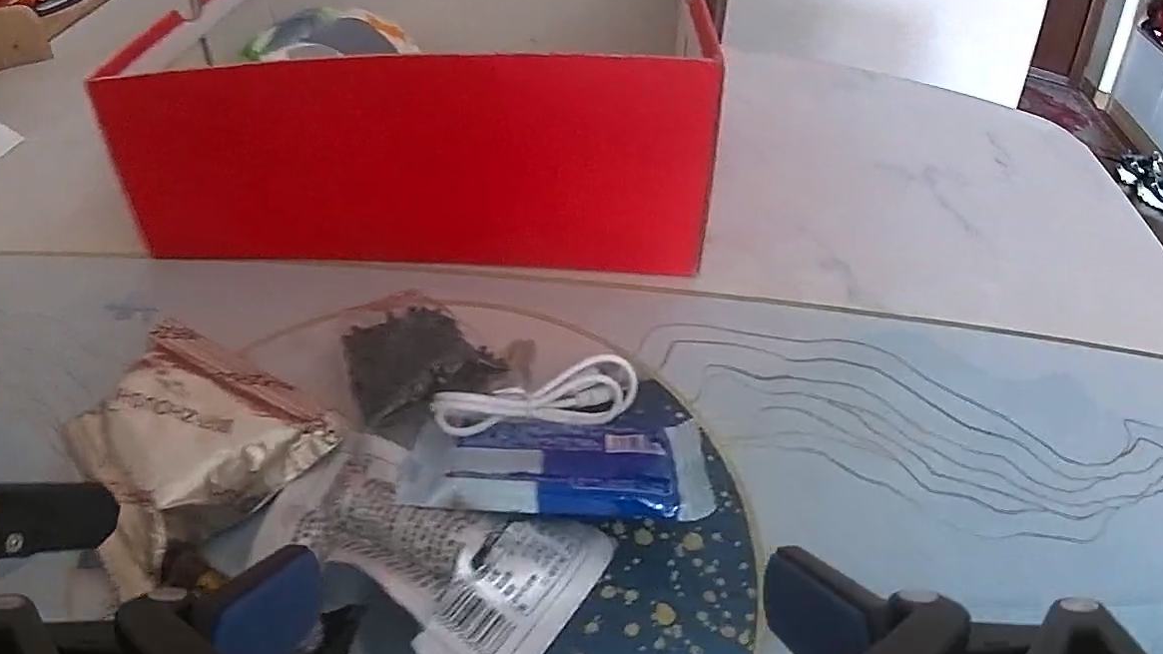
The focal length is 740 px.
**How far is the box at (548,129) away from the blue cracker pack at (631,466)? Roughly is fine. Use a full sentence.**
Going straight from the box at (548,129) to the blue cracker pack at (631,466) covers 135 mm.

**The length of the blue cracker pack at (631,466) is what? Roughly is fine. Use a full sentence.**
In the real world, the longest dimension of the blue cracker pack at (631,466) is about 105 mm.

